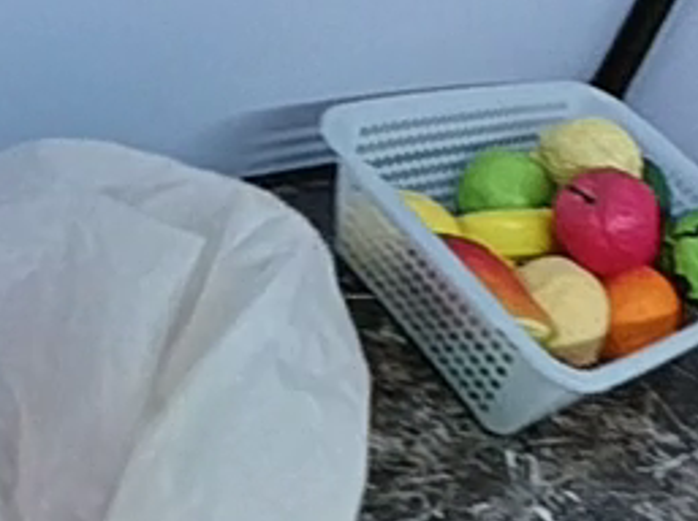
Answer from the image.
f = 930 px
Between pixel x=658, y=326 and pixel x=47, y=28, what's closest to the camera? Pixel x=47, y=28.
So how far is pixel x=47, y=28 from pixel x=251, y=55? A rough figure will do. 166 millimetres.
Determine the distance from pixel x=267, y=104 to pixel x=351, y=177. A rough figure will do. 126 millimetres.
Between pixel x=658, y=326 and pixel x=389, y=44, how far is it? A rough figure will do. 305 millimetres.
What's the distance from my viewpoint to pixel x=267, y=104? A rough figure will do. 705 millimetres.
camera to pixel x=251, y=55 distance pls
A rough figure will do. 660 millimetres.
